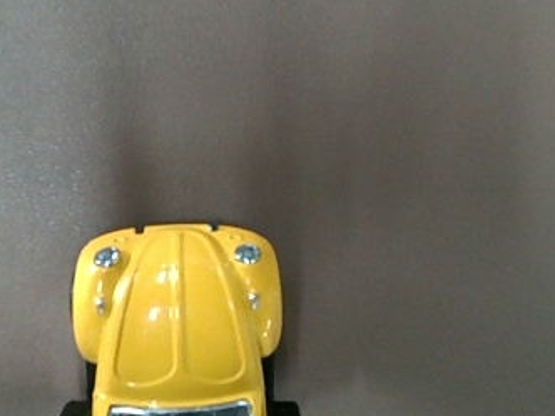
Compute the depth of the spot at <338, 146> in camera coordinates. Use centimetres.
16.5 cm
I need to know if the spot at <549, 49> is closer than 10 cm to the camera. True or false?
False
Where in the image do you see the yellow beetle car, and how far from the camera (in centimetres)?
<178, 410>, 12.9 cm
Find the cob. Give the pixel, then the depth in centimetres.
Not in this picture
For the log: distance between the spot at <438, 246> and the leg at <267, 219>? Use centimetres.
Not found
